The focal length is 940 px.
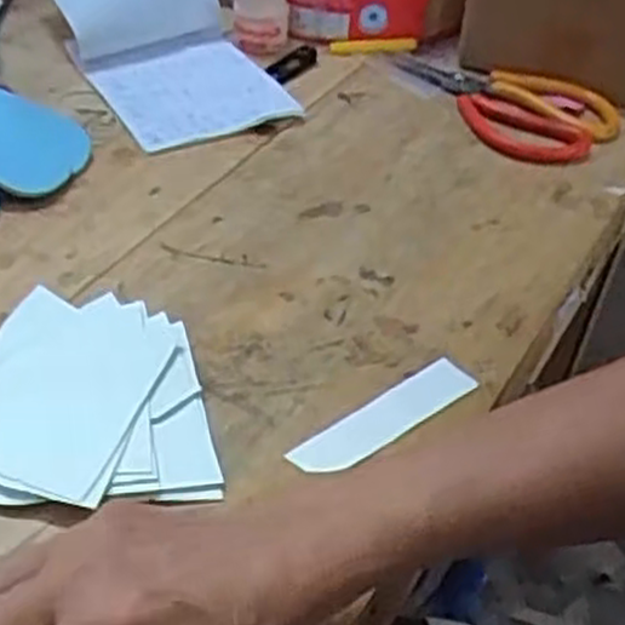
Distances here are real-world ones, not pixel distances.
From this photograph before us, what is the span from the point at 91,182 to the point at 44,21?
0.250 meters

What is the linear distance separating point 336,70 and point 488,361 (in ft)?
1.137

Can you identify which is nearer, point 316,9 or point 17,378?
point 17,378

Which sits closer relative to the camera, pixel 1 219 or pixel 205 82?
pixel 1 219

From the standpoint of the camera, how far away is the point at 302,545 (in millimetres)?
340

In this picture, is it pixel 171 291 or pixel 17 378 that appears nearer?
pixel 17 378

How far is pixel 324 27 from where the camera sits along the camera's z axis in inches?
31.45

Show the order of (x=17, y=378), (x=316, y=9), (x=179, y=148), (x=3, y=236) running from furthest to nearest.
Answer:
(x=316, y=9) → (x=179, y=148) → (x=3, y=236) → (x=17, y=378)

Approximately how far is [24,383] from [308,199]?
0.246 meters

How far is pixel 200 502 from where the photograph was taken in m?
0.441

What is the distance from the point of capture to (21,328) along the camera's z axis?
0.503 m

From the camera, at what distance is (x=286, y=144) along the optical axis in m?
0.689

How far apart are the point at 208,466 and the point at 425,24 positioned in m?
0.505

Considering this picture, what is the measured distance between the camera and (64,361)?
1.603 ft

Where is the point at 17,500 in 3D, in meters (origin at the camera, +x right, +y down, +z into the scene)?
(-0.136, 0.087, 0.424)

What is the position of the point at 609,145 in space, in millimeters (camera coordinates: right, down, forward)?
(214, -120, 702)

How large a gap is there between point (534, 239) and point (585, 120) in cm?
16.5

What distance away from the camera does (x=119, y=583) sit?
1.016 ft

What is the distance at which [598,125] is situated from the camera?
0.722 metres

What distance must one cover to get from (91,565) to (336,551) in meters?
0.088

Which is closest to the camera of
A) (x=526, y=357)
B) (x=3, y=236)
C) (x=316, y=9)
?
(x=526, y=357)

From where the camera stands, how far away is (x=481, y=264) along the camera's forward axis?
59.5cm

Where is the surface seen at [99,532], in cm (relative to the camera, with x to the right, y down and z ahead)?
(-7.6, 7.9, 33.0)
